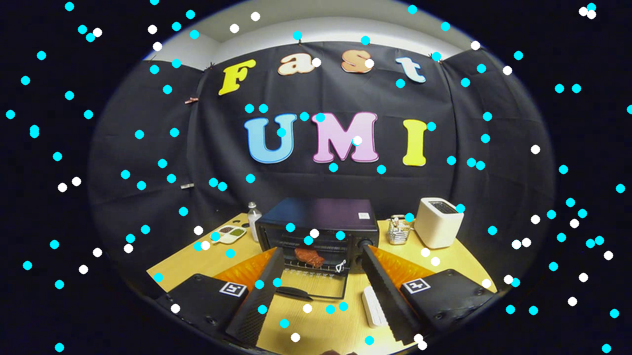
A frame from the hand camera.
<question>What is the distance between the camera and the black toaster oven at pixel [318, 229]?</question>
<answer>360 mm.</answer>
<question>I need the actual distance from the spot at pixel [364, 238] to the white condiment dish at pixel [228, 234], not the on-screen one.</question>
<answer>567 mm.</answer>
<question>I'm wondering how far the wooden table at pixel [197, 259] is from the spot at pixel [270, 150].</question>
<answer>727 mm.</answer>
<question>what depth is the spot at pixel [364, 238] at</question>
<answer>355 mm.</answer>
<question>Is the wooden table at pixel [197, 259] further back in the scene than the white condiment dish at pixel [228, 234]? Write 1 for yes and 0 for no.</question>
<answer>0</answer>
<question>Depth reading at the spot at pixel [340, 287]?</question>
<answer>341 mm.</answer>
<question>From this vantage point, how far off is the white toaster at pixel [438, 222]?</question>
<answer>412 mm.</answer>
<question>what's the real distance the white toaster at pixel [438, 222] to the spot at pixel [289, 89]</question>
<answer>1011 mm.</answer>
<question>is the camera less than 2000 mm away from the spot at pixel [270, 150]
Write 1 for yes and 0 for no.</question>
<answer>1</answer>
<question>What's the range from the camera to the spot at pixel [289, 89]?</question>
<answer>766 mm.</answer>
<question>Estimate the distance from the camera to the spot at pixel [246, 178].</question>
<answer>886 mm.</answer>
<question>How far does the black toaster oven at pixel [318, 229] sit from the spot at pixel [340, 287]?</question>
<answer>201 mm.</answer>
